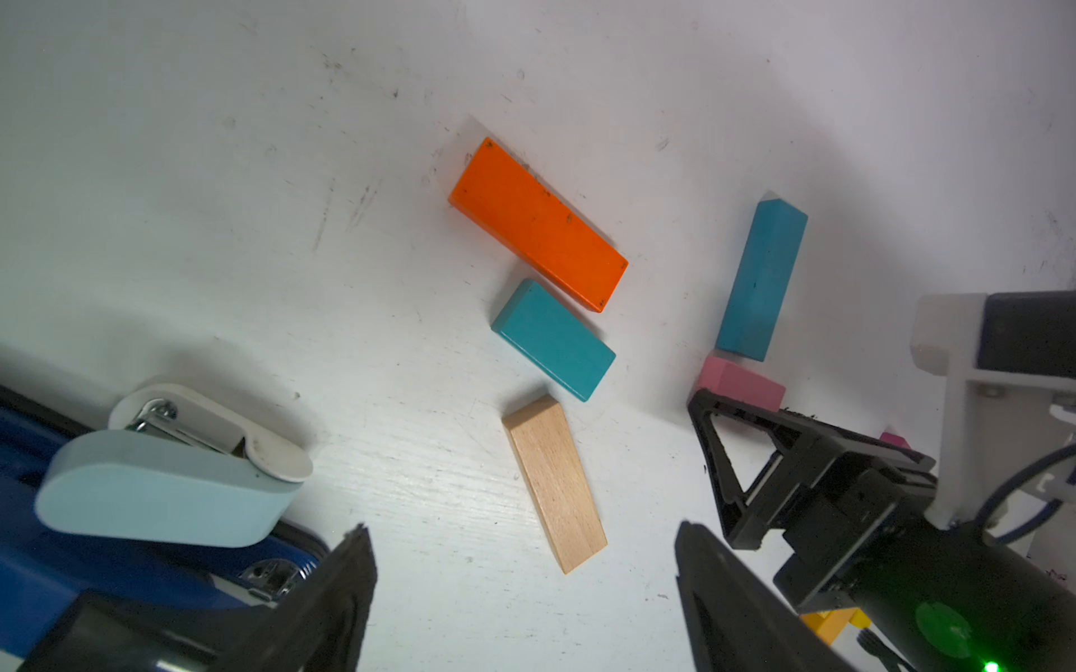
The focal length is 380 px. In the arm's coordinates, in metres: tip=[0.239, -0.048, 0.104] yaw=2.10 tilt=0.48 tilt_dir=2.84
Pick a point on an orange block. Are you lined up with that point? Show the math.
Orange block: at (499, 194)
Where the gripper would land: (460, 410)
Offset right in the picture ≈ 0.017 m
Offset up in the picture ≈ 0.095 m
Picture right, in the arm's axes = (cos(yaw), sin(yaw)) = (cos(2.10), sin(2.10)) = (-0.505, 0.863)
Picture up, in the arm's axes = (-sin(yaw), cos(yaw)) = (-0.863, -0.505)
Move = offset right × picture right + offset up × picture up = 0.017 × (-0.505, 0.863) + 0.095 × (-0.863, -0.505) = (-0.091, -0.033) m
Target = tip + move = (0.239, -0.048) + (-0.091, -0.033) = (0.148, -0.081) m
Distance to move = √((-0.091)² + (-0.033)²) = 0.097 m
Lined up (within 0.02 m)? 0.097 ≥ 0.02, so no
